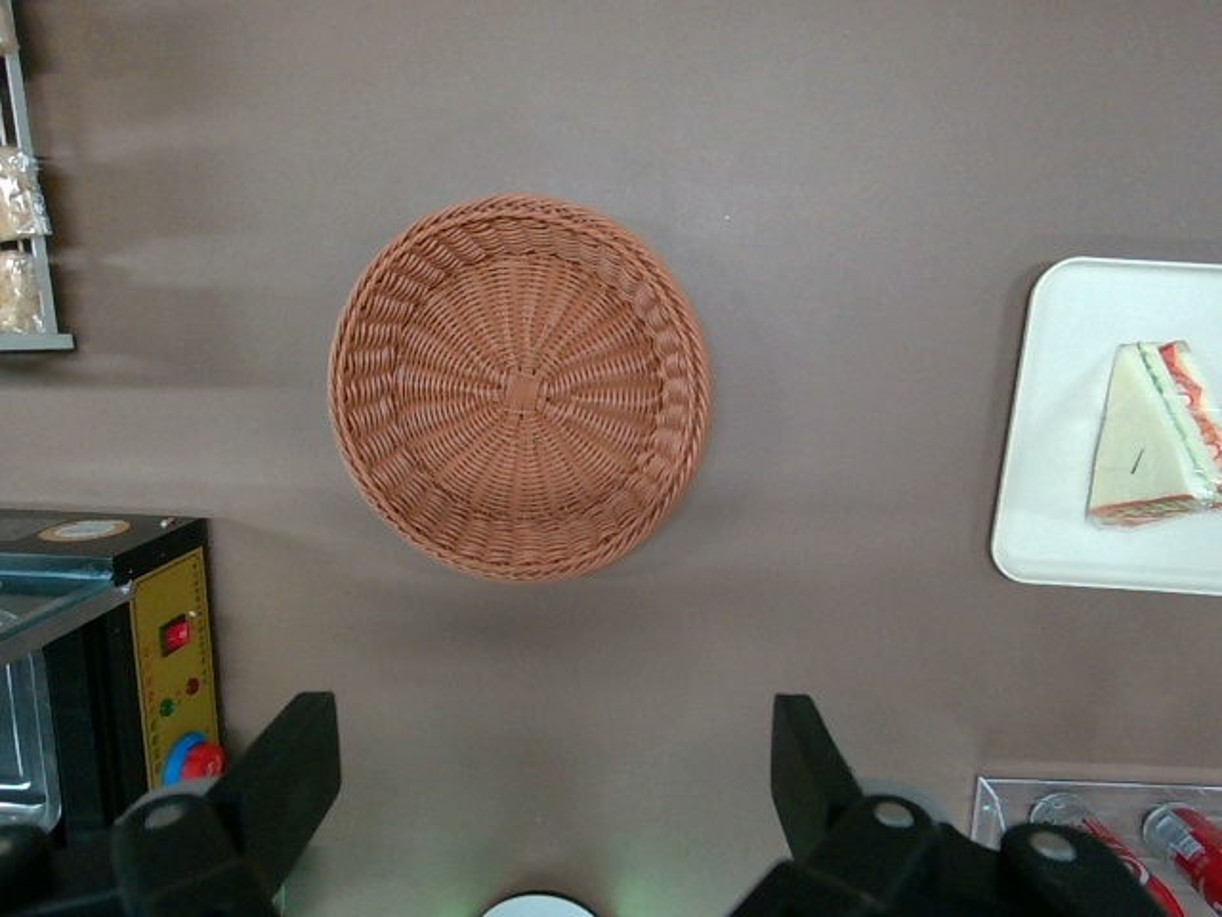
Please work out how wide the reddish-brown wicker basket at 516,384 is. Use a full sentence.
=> The breadth of the reddish-brown wicker basket at 516,384 is about 289 millimeters.
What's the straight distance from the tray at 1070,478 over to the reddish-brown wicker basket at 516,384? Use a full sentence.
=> In the real scene, the tray at 1070,478 and the reddish-brown wicker basket at 516,384 are separated by 461 millimeters, point to point.
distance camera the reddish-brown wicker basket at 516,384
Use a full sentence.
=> From the viewpoint of this photo, the reddish-brown wicker basket at 516,384 is 605 millimeters away.
